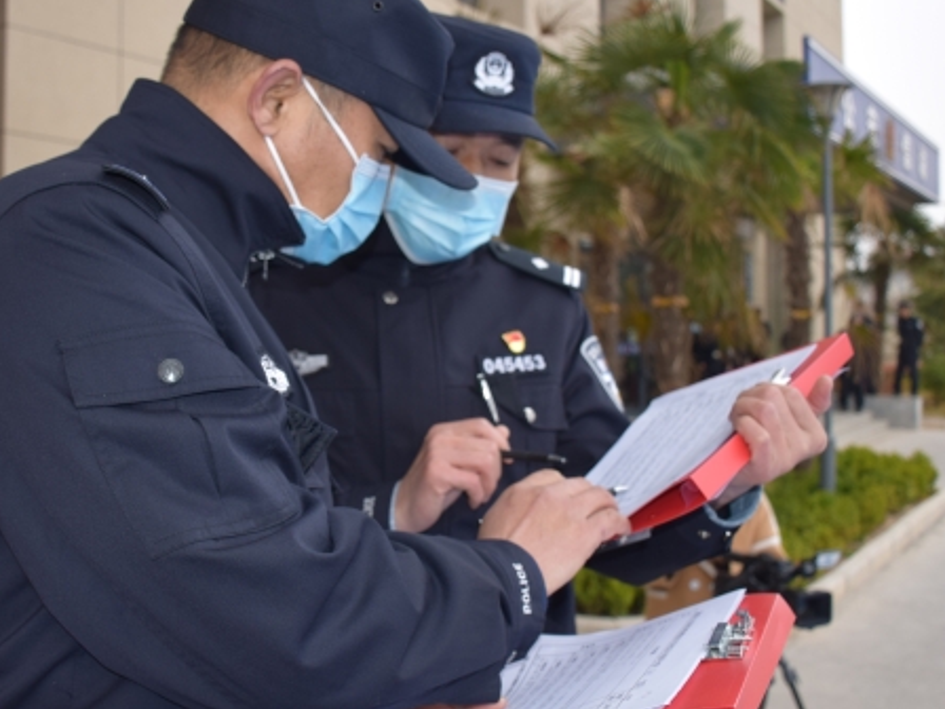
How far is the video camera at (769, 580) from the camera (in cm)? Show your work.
Opposite edges: (714, 593), (831, 594)
True size: about 32.9 cm
Size in the image = sqrt((831 - 714)^2 + (594 - 593)^2) = 117 px
Focal length: about 1030 px
Depth = focal length * true size / size in the image = 1030 * 32.9 / 117 = 289.6 cm
